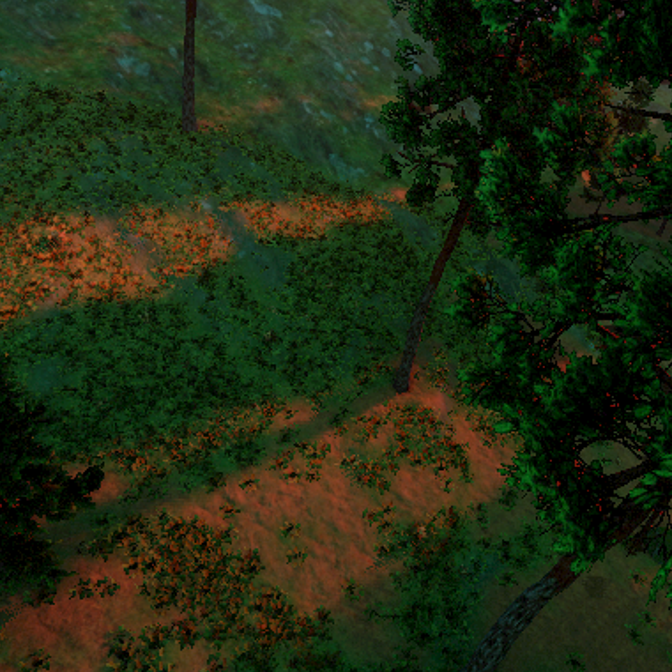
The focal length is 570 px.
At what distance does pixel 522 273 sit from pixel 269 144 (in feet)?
107

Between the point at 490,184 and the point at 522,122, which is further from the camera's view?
the point at 522,122

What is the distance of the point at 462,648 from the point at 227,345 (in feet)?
55.5

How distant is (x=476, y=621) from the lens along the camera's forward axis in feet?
66.7

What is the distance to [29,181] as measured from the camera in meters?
30.8

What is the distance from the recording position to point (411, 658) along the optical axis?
19.1 meters

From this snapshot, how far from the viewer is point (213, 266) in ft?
102

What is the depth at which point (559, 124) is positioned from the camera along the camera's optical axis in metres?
8.58

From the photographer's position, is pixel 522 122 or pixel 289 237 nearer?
pixel 522 122

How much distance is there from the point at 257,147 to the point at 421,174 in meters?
21.7

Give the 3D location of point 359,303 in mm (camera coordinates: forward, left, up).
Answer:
(31333, -1479, 1782)

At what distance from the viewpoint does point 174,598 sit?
19.8 metres

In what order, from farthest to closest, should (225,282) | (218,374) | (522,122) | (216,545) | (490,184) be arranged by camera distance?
(225,282) → (218,374) → (216,545) → (522,122) → (490,184)

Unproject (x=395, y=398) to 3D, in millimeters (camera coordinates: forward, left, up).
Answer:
(27568, -3024, -3091)

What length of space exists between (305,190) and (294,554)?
22912 mm

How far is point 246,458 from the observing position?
24378mm

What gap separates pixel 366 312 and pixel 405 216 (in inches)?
370

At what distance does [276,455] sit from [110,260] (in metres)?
13.2

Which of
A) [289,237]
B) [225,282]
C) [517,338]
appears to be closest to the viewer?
[517,338]

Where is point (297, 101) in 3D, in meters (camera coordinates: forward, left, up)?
(41.16, 2.41, 16.55)

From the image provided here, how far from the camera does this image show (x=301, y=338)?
29.3m

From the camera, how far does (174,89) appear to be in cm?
3839

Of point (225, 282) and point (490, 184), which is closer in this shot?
point (490, 184)
